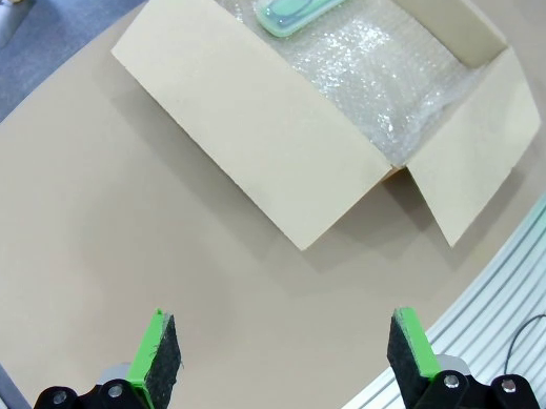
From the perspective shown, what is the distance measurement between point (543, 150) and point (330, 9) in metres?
0.39

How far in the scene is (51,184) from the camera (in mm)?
441

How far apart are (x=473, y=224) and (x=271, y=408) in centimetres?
35.1

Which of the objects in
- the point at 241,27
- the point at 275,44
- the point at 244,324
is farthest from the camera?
the point at 275,44

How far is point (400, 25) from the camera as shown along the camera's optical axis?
0.49 m

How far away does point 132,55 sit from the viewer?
420 millimetres

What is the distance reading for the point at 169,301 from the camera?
0.43 m

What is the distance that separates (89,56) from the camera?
1.548 ft

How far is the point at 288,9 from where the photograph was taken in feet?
1.50

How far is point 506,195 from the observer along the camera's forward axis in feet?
1.55

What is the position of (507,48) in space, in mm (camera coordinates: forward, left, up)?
(388, -294, 197)

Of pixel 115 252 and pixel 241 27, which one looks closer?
pixel 241 27

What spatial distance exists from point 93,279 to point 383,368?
1.231ft

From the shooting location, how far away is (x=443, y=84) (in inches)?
18.81

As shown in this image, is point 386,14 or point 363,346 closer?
point 363,346

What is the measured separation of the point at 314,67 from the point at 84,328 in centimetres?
44.1

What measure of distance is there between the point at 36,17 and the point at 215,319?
1.83m

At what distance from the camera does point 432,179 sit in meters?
0.37

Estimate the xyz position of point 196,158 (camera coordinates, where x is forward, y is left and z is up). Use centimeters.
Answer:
(45.5, 9.3, 5.6)

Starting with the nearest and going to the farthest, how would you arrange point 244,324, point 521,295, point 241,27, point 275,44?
1. point 241,27
2. point 244,324
3. point 275,44
4. point 521,295

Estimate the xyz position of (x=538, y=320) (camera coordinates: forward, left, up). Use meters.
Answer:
(0.592, -0.517, -0.221)

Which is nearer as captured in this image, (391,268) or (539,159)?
(391,268)

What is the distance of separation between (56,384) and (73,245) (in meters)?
0.19
